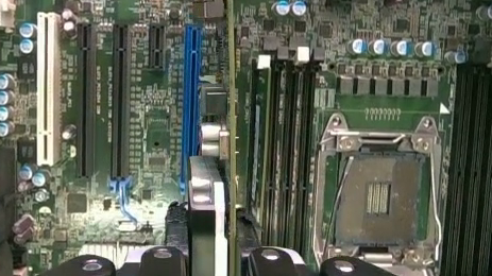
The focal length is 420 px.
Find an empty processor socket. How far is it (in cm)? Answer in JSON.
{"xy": [379, 199], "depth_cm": 25.4}
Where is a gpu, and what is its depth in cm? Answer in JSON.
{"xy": [206, 225], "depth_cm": 12.9}
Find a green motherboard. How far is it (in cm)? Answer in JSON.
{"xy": [136, 183], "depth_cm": 25.0}
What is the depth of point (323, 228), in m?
0.254
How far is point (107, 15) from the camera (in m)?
0.243
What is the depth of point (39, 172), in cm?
24.3
